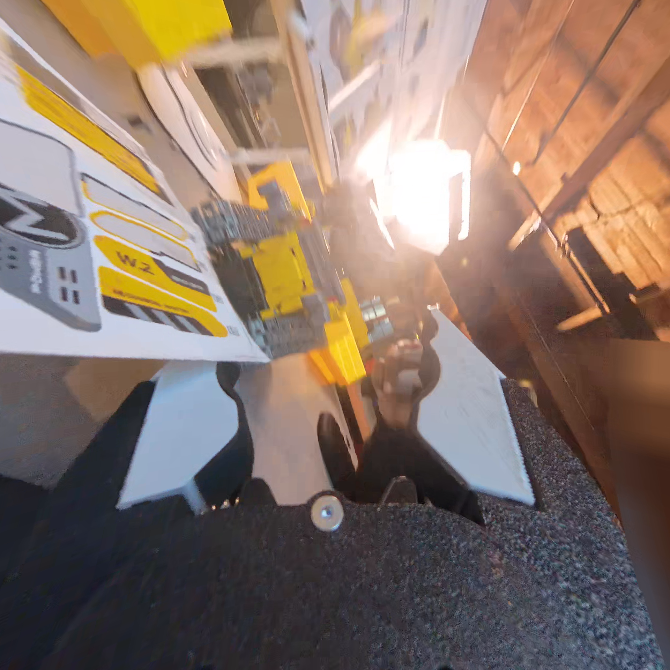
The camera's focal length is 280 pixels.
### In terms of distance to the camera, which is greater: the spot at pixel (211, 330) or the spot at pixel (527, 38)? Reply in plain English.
Looks like the spot at pixel (527, 38).

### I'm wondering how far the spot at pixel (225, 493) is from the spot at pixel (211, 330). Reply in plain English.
Approximately 5.7 centimetres.

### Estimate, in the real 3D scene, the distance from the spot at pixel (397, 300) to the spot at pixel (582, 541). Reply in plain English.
Just about 454.9 centimetres.

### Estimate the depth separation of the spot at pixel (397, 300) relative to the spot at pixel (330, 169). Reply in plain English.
The spot at pixel (397, 300) sits 404.6 centimetres further back.

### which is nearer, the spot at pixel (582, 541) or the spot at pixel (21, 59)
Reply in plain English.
The closer one is the spot at pixel (582, 541).

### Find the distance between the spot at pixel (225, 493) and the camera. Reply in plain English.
I'd estimate 6.8 centimetres.

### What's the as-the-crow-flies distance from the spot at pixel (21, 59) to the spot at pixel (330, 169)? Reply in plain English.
Straight line: 36.3 centimetres.

